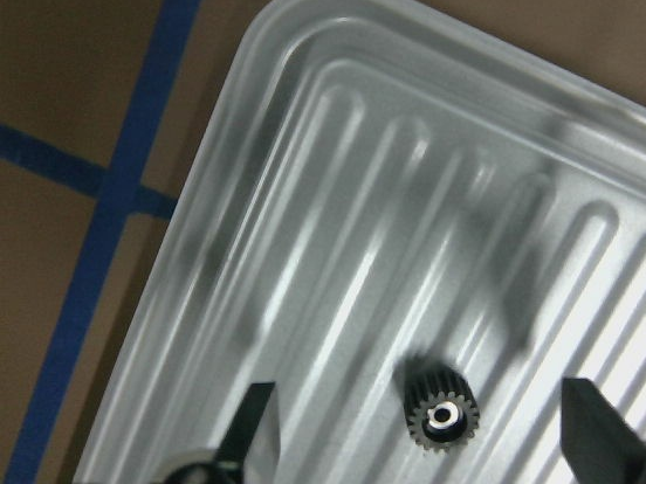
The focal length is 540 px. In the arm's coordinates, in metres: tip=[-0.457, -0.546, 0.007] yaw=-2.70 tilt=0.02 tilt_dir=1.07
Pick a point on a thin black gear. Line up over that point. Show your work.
Thin black gear: pixel (440, 389)
Spot straight below the gripper: (416, 399)
Gap right in the picture ≈ 0.007 m
Gap up in the picture ≈ 0.005 m
Picture right, in the arm's axes = (cos(yaw), sin(yaw)) = (cos(-2.70), sin(-2.70)) = (-0.904, -0.427)
Picture up, in the arm's axes = (-sin(yaw), cos(yaw)) = (0.427, -0.904)
Move = gap right × picture right + gap up × picture up = 0.007 × (-0.904, -0.427) + 0.005 × (0.427, -0.904) = (-0.004, -0.008) m
Goal = tip + move = (-0.457, -0.546) + (-0.004, -0.008) = (-0.461, -0.554) m
Length of the move = √((-0.004)² + (-0.008)²) = 0.009 m
Lined up to begin with (within 0.02 m)? 0.009 < 0.02, so yes
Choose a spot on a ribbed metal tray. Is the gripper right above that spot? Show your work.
Ribbed metal tray: pixel (410, 188)
Spot straight below the gripper: (416, 399)
Gap right in the picture ≈ 0.000 m
Gap up in the picture ≈ 0.062 m
Picture right, in the arm's axes = (cos(yaw), sin(yaw)) = (cos(-2.70), sin(-2.70)) = (-0.904, -0.427)
Picture up, in the arm's axes = (-sin(yaw), cos(yaw)) = (0.427, -0.904)
Move = gap right × picture right + gap up × picture up = 0.000 × (-0.904, -0.427) + 0.062 × (0.427, -0.904) = (0.026, -0.056) m
Goal = tip + move = (-0.457, -0.546) + (0.026, -0.056) = (-0.431, -0.602) m
Length of the move = √(0.026² + (-0.056)²) = 0.062 m
Lined up (within 0.02 m)? 0.062 ≥ 0.02, so no
